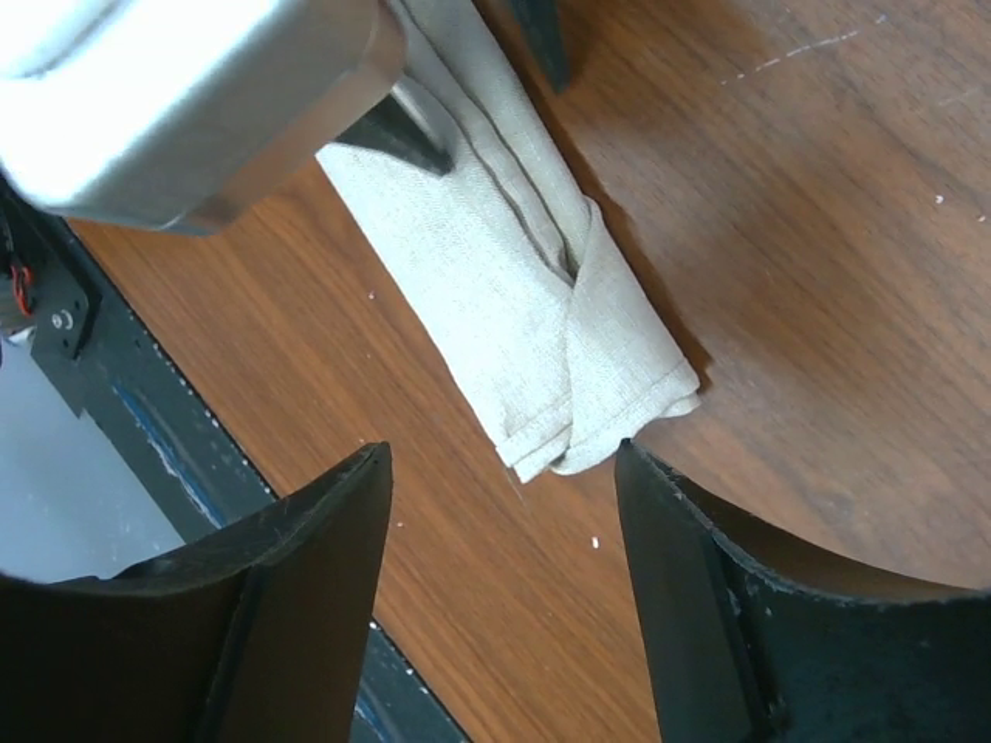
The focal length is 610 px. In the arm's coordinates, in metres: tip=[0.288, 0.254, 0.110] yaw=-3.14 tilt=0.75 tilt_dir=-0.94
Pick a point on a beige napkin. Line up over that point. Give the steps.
Beige napkin: pixel (507, 263)
Spot straight below the gripper: (602, 381)
Gap right in the image ≈ -0.040 m
Gap up in the image ≈ 0.037 m
Image right, in the arm's axes = (cos(yaw), sin(yaw)) = (cos(-3.14), sin(-3.14)) = (-1.000, -0.002)
Image up, in the arm's axes = (-sin(yaw), cos(yaw)) = (0.002, -1.000)
Move = gap right × image right + gap up × image up = -0.040 × (-1.000, -0.002) + 0.037 × (0.002, -1.000) = (0.040, -0.037) m
Target = tip + move = (0.288, 0.254) + (0.040, -0.037) = (0.328, 0.217) m
Distance to move = √(0.040² + (-0.037)²) = 0.054 m
Lined up before the move (within 0.02 m)? 0.054 ≥ 0.02, so no
